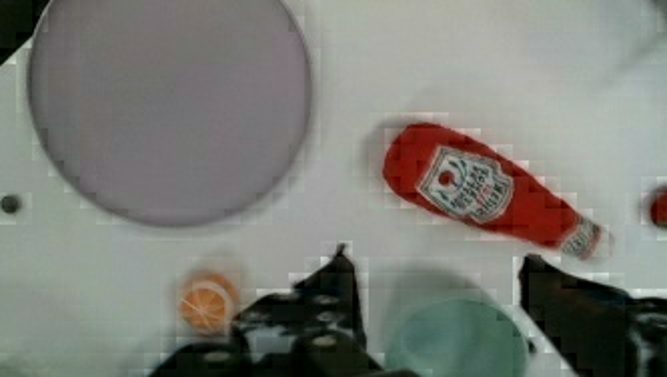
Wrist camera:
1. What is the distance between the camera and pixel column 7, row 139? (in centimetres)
56.2
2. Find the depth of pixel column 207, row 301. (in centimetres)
56.7
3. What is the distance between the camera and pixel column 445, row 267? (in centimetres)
58.8
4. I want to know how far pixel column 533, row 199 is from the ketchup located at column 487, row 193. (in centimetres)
4.2
